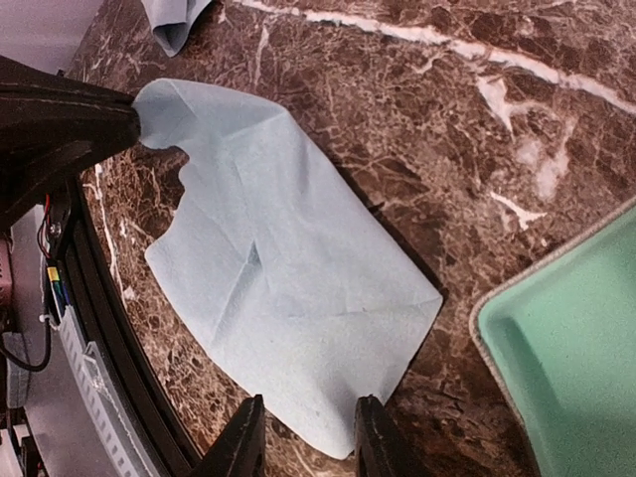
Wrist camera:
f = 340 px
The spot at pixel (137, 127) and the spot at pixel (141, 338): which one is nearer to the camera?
spot at pixel (137, 127)
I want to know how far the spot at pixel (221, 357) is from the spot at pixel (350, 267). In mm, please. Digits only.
74
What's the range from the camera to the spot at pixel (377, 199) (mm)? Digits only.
109
